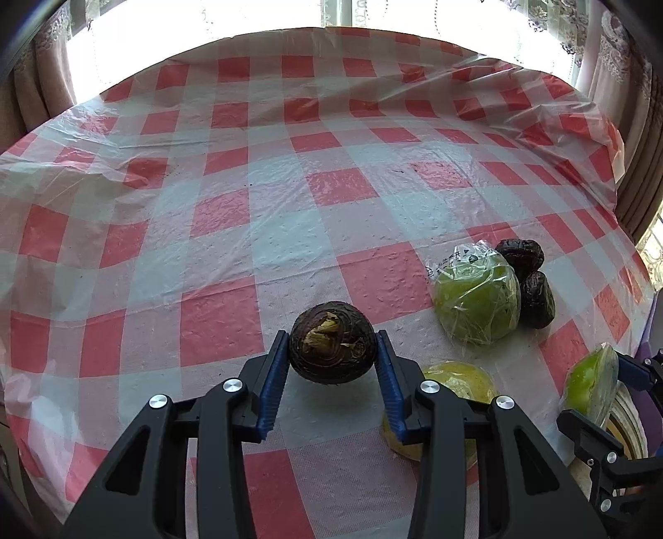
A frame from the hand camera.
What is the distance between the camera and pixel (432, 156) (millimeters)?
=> 273 millimeters.
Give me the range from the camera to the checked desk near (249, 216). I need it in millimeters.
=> It's roughly 206 millimeters from the lens.
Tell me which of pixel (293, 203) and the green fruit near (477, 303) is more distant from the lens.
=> It would be pixel (293, 203).
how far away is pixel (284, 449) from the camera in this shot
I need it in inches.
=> About 4.1 inches from the camera.
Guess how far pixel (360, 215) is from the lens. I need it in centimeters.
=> Pixel (360, 215) sits about 20.3 centimeters away.
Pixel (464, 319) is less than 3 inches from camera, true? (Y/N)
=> N
